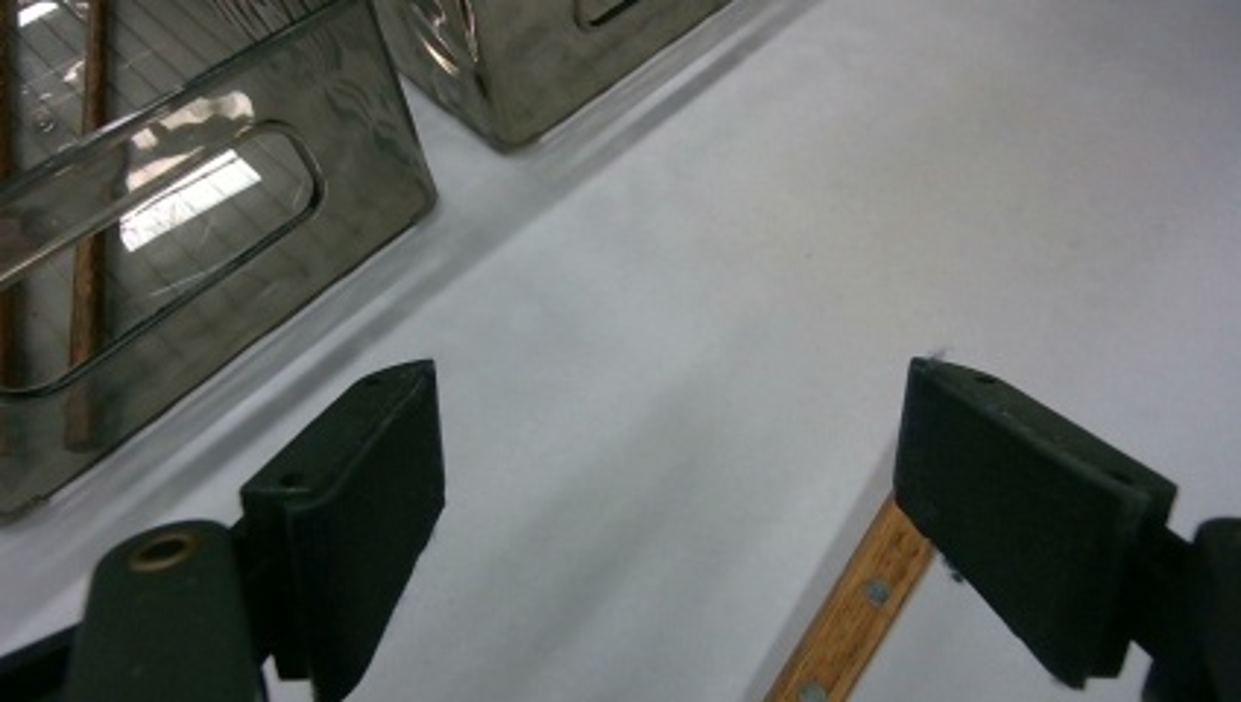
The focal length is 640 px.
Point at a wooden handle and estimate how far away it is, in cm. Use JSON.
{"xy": [891, 563], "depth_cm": 15.0}
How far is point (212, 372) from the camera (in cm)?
17.8
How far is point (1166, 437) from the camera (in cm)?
17.4
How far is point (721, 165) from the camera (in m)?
0.22
